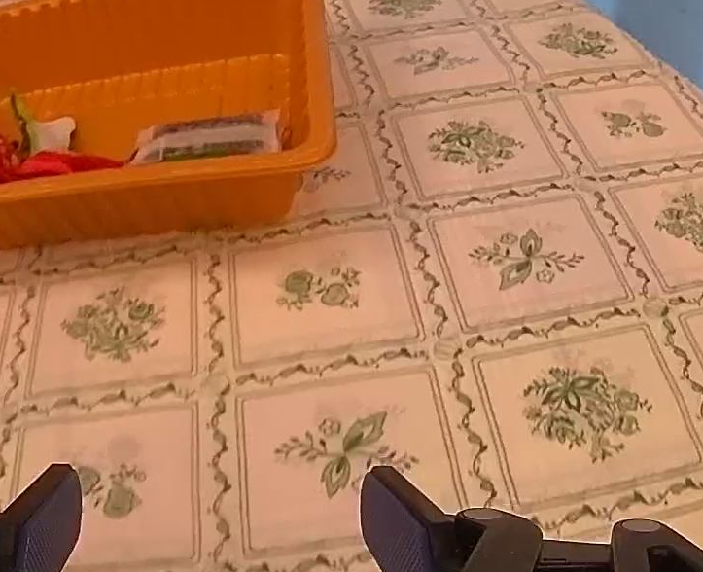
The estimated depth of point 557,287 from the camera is 33.3 centimeters.
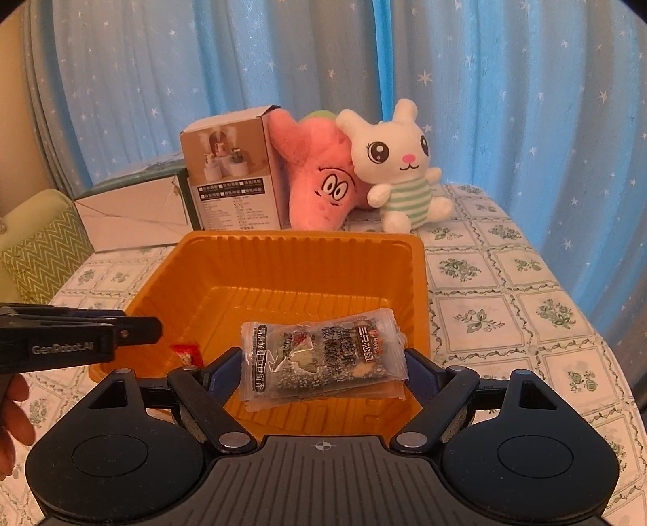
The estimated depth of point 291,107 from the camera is 61.6 centimeters.
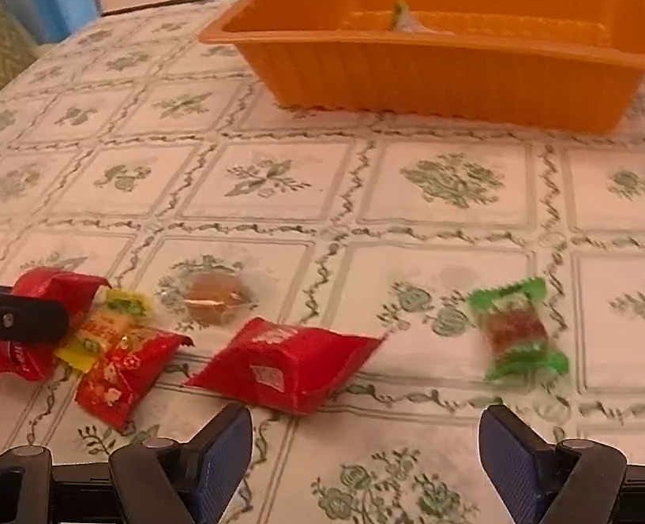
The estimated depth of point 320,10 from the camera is 44.1 centimeters.
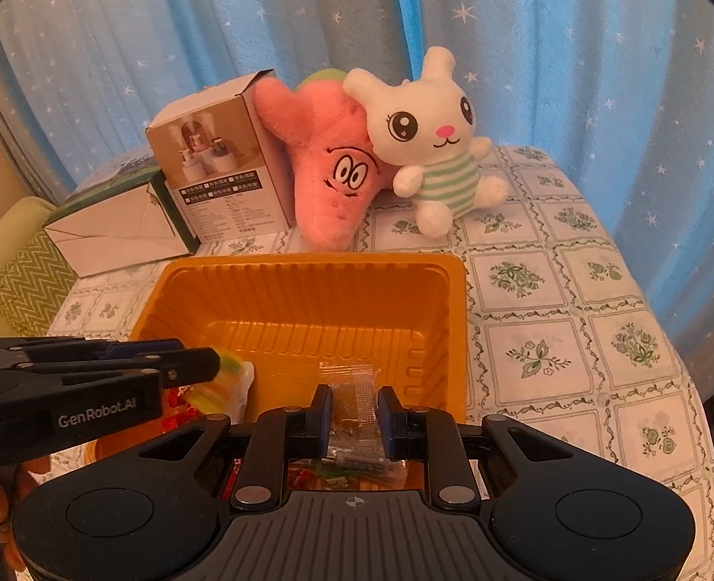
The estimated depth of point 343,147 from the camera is 35.4 centimeters.
